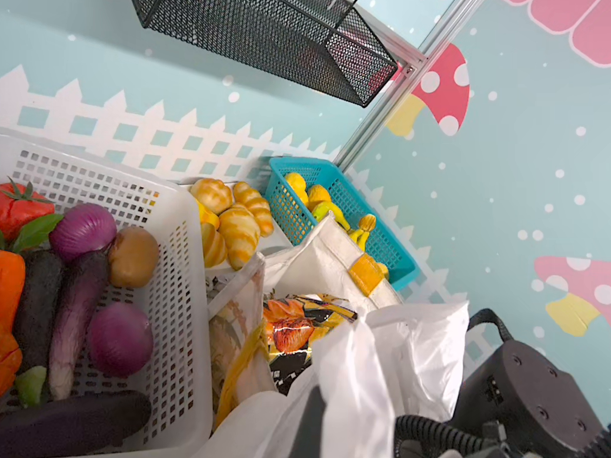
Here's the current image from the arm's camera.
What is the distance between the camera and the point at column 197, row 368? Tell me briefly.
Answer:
From the viewpoint of this photo, the point at column 197, row 368 is 43.6cm away.
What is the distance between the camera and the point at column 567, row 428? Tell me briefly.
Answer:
From the viewpoint of this photo, the point at column 567, row 428 is 19.4cm away.
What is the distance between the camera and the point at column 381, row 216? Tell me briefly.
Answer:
From the viewpoint of this photo, the point at column 381, row 216 is 97.8cm away.
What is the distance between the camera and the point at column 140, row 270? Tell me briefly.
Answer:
From the viewpoint of this photo, the point at column 140, row 270 is 53.8cm away.
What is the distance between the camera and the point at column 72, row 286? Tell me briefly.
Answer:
From the viewpoint of this photo, the point at column 72, row 286 is 47.6cm away.
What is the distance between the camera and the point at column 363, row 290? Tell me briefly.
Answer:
From the viewpoint of this photo, the point at column 363, row 290 is 50.1cm away.
